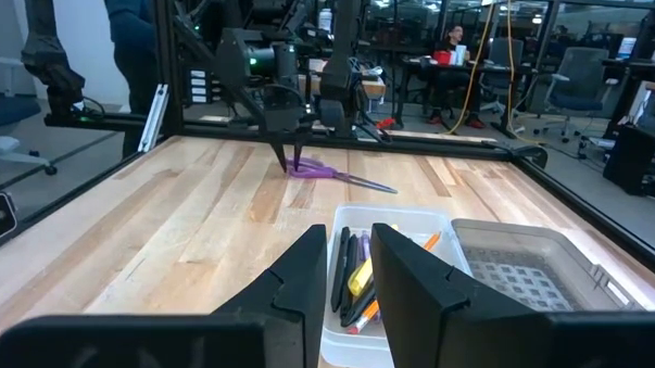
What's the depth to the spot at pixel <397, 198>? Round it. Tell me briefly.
The spot at pixel <397, 198> appears at a camera distance of 0.6 meters.
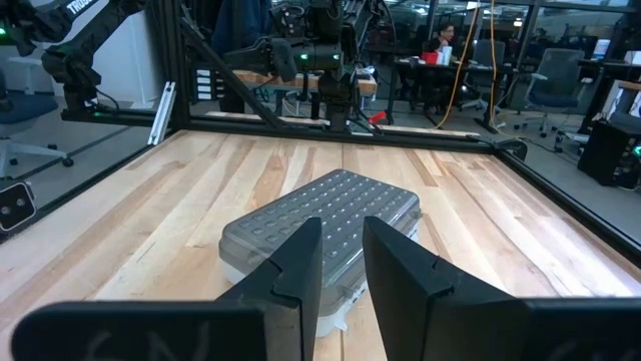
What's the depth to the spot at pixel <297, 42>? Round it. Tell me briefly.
The spot at pixel <297, 42> appears at a camera distance of 0.6 meters.
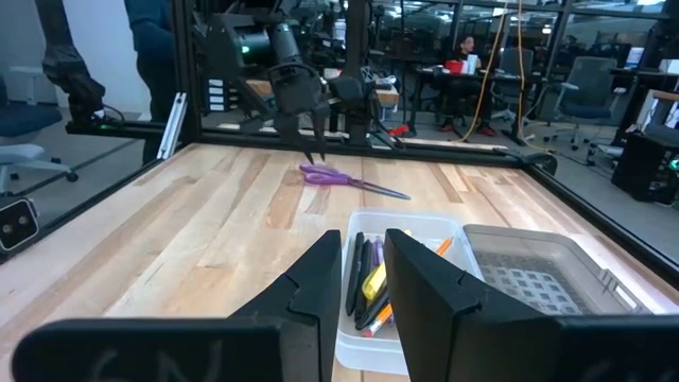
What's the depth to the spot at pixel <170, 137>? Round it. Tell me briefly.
The spot at pixel <170, 137> appears at a camera distance of 0.7 meters.
